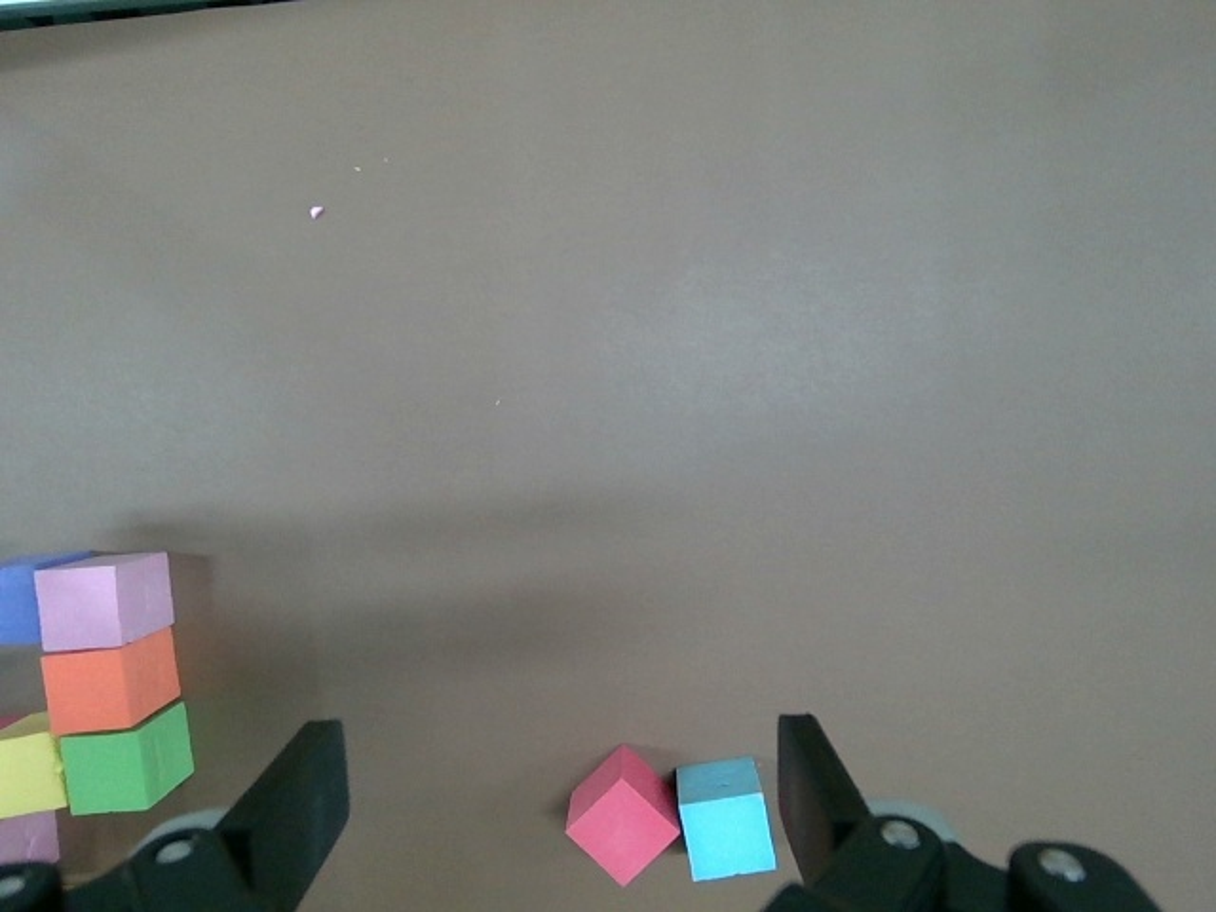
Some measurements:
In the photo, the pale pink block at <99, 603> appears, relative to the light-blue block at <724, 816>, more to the left.
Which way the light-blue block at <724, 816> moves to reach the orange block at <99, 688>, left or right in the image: left.
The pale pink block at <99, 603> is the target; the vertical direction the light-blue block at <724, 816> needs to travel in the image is up.
